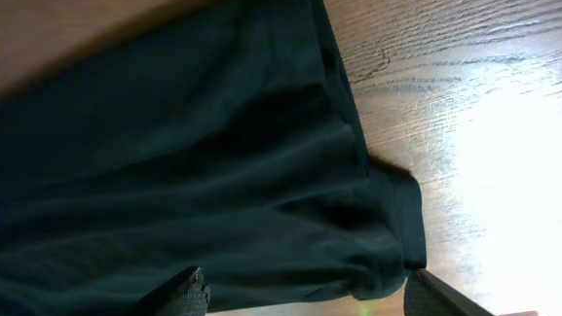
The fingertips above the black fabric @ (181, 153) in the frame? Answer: No.
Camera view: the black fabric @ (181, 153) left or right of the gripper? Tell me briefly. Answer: The black fabric? left.
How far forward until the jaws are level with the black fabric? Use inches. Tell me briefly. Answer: 4.8in.
